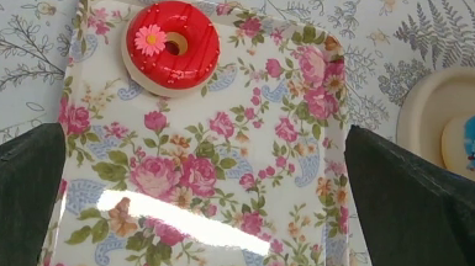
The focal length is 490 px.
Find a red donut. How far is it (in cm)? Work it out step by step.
Pixel: (172, 44)
Endpoints: (128, 69), (214, 26)
Size in pixels = sqrt((214 - 128)**2 + (69 - 26)**2) = 96 px
True size ~ 6.7 cm
Distance = focal length * true size / size in pixels = 490 * 6.7 / 96 = 34.2 cm
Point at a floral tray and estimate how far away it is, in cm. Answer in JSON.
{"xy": [196, 246], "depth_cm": 32.2}
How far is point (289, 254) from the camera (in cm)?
34.4
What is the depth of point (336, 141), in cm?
37.8
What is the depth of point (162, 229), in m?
0.317
